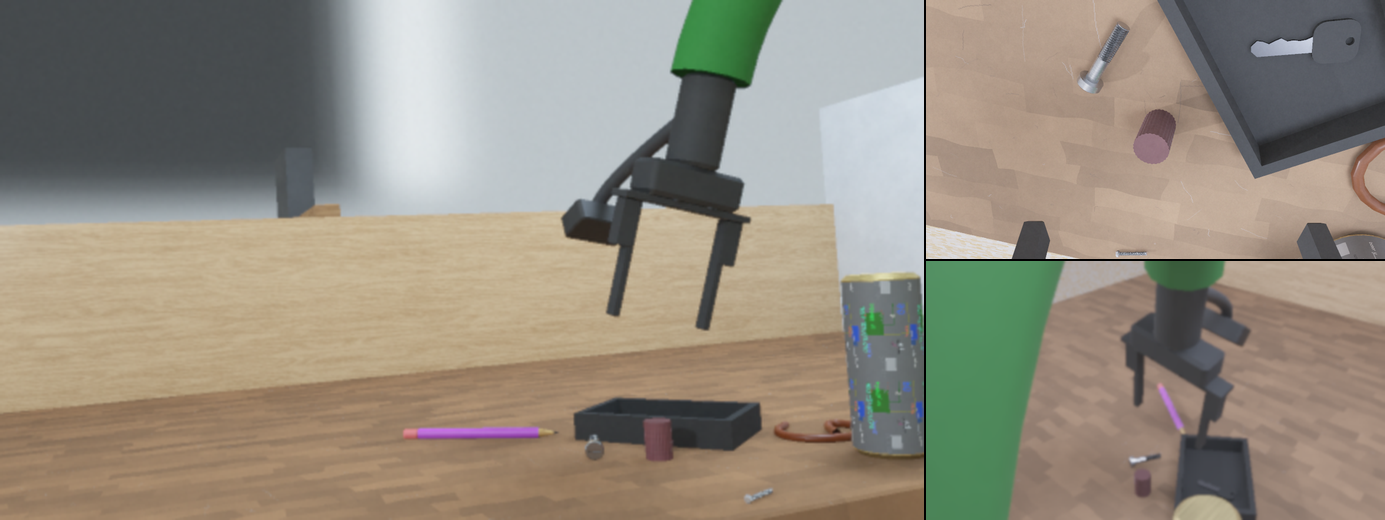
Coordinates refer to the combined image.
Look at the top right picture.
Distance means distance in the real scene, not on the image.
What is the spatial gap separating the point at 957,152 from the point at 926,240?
78.64 inches

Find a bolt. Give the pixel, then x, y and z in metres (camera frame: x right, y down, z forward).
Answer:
(1103,60), at (-0.029, -0.038, 0.184)

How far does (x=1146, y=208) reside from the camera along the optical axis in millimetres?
250

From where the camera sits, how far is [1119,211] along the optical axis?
0.842ft

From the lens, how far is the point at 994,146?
24.7cm

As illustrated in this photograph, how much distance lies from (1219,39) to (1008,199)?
0.210 metres

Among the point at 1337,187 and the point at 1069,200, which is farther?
the point at 1069,200

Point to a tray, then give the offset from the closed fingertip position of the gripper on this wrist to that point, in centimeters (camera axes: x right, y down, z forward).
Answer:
(1287, 88), offset (6.5, -5.5, 7.2)

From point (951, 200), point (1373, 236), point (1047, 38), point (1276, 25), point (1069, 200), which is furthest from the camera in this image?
point (951, 200)

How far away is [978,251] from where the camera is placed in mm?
1786

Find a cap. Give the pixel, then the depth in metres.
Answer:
(1155, 137), 0.182 metres

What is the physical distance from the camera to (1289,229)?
0.235m

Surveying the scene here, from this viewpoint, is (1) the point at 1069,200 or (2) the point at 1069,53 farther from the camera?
(1) the point at 1069,200

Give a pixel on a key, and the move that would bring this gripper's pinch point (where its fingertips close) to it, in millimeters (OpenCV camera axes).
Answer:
(1318, 44), offset (74, -75, 55)

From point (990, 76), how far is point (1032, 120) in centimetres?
3.8

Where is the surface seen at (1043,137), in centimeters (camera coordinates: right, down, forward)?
(-7.8, 0.6, 23.4)

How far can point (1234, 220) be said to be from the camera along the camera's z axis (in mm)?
240

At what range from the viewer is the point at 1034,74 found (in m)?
0.210

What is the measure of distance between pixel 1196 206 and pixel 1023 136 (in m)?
0.133

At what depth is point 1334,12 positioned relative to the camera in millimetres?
159

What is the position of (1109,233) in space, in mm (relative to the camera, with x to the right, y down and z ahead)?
(-38, 84, 271)
